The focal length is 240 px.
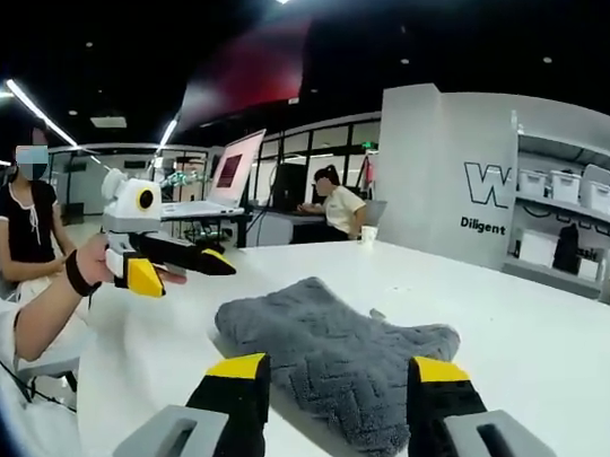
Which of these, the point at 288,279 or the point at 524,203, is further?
the point at 524,203

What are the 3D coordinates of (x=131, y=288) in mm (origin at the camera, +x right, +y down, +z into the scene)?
(-150, 46, 160)

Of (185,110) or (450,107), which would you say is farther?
(450,107)

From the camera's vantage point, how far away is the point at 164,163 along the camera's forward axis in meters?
4.730

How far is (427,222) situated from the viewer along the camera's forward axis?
96.01 inches

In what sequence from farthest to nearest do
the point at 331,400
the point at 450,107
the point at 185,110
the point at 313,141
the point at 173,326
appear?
the point at 313,141, the point at 450,107, the point at 185,110, the point at 173,326, the point at 331,400

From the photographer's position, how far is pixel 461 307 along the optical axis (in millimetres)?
396

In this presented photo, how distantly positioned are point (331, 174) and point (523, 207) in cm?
207.6

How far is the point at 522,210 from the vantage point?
1.677 meters

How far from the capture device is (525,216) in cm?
165.0

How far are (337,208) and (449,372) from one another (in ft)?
7.248

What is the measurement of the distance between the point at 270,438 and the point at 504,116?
309.6cm

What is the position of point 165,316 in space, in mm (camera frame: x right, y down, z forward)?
(-211, 123, 292)

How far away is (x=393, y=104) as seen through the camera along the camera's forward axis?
8.610ft

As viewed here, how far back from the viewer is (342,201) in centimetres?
219.6

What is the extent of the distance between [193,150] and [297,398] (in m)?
5.706

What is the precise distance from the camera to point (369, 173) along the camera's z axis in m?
2.760

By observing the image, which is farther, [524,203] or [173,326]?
[524,203]

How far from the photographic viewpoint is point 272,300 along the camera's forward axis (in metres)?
0.294

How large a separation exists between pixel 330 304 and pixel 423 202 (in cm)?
255.1

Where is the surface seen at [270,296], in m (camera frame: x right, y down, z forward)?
(-0.047, 0.089, 0.305)

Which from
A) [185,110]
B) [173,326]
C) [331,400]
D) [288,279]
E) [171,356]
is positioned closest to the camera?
[331,400]

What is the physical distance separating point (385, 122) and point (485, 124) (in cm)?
126.2
